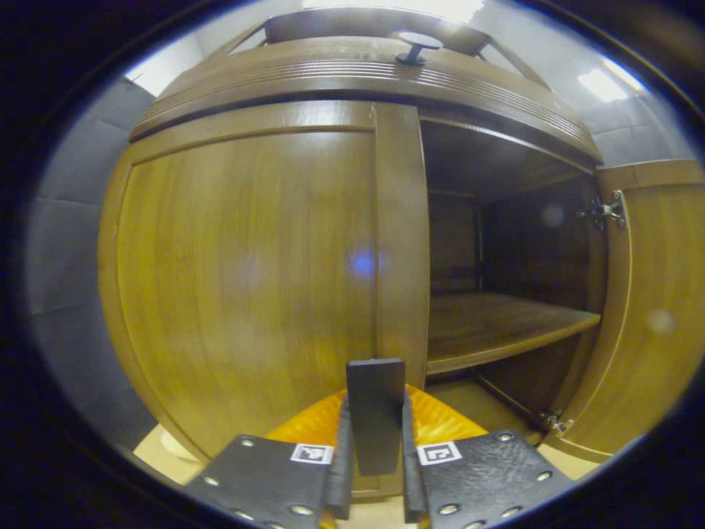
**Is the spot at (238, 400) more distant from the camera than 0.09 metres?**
yes

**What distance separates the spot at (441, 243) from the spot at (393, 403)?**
0.531 metres

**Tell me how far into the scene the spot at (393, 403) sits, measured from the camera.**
0.104 metres

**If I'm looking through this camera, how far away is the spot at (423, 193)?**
0.161 metres

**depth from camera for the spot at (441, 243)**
0.571 metres

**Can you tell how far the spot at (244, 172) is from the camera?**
0.149 metres

